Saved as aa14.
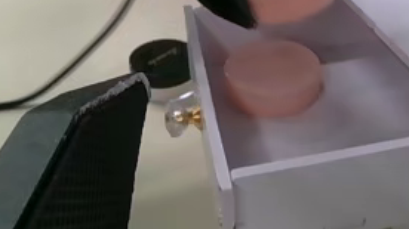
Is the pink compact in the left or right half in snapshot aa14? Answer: Right.
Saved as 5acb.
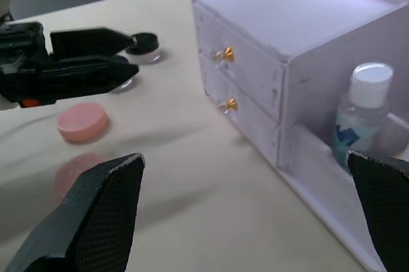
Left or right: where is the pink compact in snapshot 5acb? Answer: Left.
